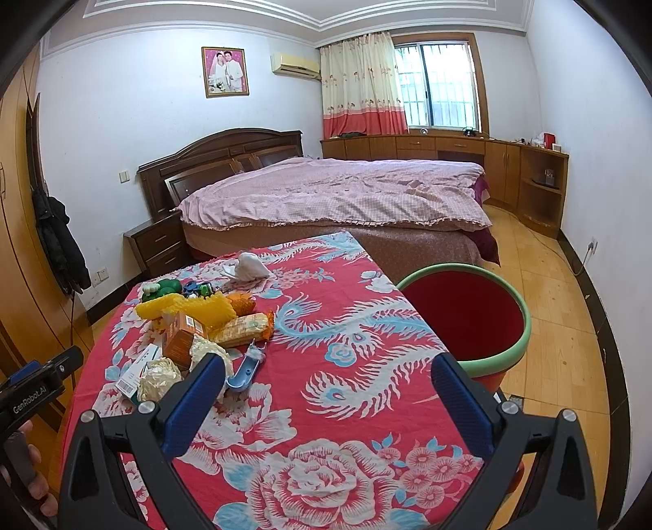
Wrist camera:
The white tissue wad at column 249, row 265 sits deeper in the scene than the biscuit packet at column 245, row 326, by 12 centimeters.
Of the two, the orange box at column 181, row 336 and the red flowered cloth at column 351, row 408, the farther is the orange box.
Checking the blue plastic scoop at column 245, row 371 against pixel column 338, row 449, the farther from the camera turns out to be the blue plastic scoop at column 245, row 371.
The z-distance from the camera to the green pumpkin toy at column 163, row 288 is 41 centimeters.
